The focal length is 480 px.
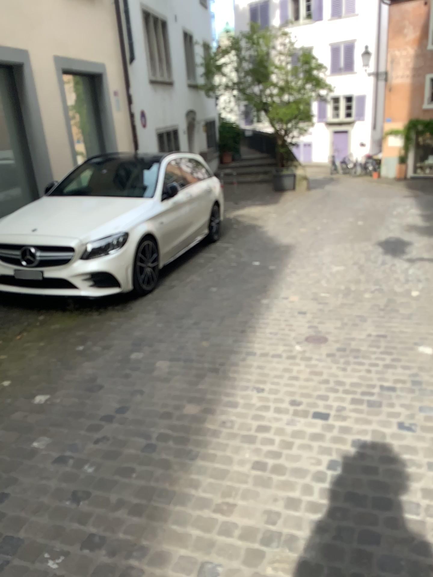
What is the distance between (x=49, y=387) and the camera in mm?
3234

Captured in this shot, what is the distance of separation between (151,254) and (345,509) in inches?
136

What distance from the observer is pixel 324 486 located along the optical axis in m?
2.14

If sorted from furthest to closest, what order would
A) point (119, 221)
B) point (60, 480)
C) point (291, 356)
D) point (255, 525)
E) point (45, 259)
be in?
1. point (119, 221)
2. point (45, 259)
3. point (291, 356)
4. point (60, 480)
5. point (255, 525)

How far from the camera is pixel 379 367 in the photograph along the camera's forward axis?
320 cm

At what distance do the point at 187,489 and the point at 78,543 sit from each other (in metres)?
0.51

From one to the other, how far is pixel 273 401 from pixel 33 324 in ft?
8.70

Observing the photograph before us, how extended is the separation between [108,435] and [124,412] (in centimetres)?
24

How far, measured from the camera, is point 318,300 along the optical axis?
4.64 m

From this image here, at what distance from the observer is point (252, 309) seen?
449cm

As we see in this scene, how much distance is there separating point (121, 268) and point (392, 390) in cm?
278

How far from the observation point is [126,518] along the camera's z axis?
2.04m

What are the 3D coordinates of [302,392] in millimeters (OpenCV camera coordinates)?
(538, 682, 2953)

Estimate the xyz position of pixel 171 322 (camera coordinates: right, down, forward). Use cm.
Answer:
(-40, 36, 429)

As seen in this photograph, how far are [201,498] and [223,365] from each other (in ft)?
4.37

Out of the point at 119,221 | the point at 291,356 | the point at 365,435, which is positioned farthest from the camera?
the point at 119,221

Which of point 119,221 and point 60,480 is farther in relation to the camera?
point 119,221

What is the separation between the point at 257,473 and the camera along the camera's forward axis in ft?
7.40

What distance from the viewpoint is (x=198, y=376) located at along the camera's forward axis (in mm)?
3254

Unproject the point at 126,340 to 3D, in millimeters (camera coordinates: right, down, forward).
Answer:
(-743, 485, 3969)

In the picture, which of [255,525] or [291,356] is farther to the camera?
[291,356]

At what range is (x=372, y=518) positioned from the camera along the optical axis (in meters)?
1.94

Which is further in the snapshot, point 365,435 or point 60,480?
point 365,435
